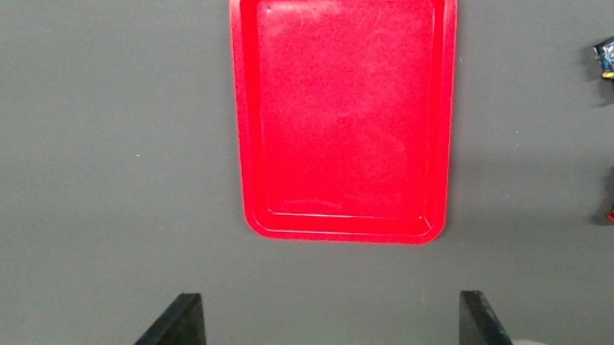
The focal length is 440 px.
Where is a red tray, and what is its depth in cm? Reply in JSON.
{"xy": [343, 104], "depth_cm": 56.1}
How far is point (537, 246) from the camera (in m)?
0.589
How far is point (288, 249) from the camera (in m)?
0.620
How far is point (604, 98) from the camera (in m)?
0.533
